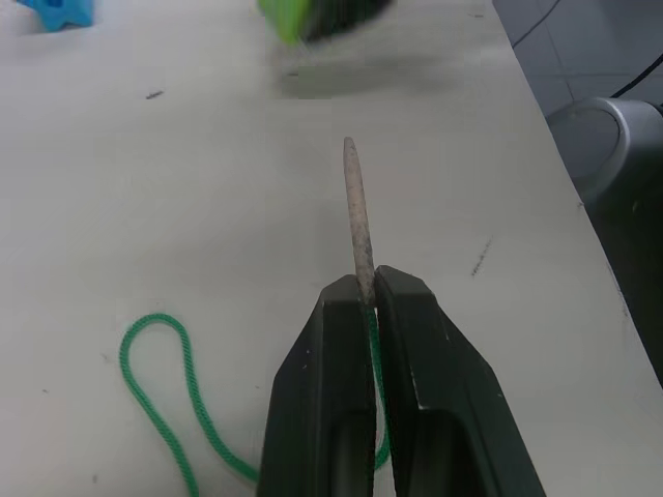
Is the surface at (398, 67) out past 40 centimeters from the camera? No
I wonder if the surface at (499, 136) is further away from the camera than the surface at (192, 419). Yes
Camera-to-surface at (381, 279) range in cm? 9.1
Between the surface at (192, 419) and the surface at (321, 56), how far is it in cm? 15.8
